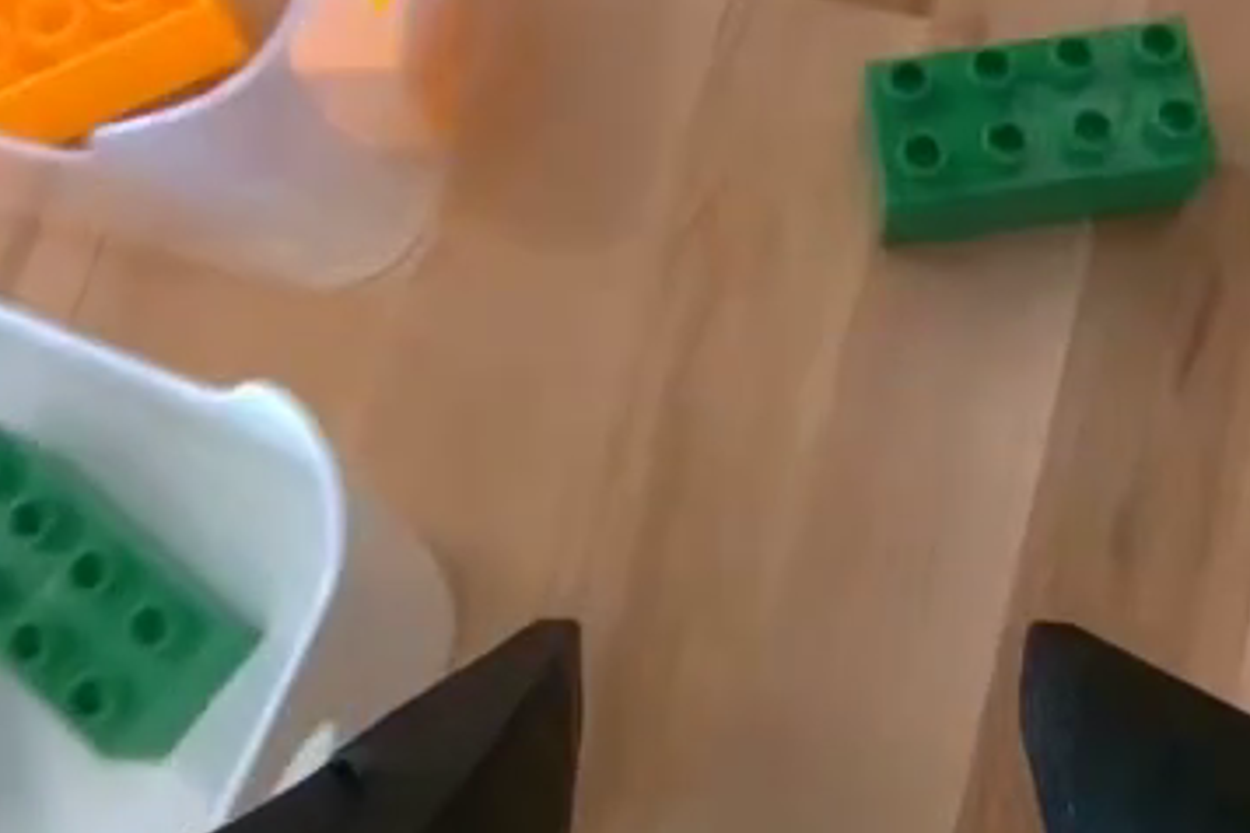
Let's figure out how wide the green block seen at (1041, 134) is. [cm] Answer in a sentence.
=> The width across the green block seen at (1041, 134) works out to 3.5 cm.
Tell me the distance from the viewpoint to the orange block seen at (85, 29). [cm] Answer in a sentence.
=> The orange block seen at (85, 29) is at a depth of 23.7 cm.
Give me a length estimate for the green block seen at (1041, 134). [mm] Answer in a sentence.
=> The longest side of the green block seen at (1041, 134) is approximately 63 mm.
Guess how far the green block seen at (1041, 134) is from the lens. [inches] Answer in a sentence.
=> The depth of the green block seen at (1041, 134) is 8.6 in.
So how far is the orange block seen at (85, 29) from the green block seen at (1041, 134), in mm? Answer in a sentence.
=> The real-world distance between the orange block seen at (85, 29) and the green block seen at (1041, 134) is approximately 198 mm.
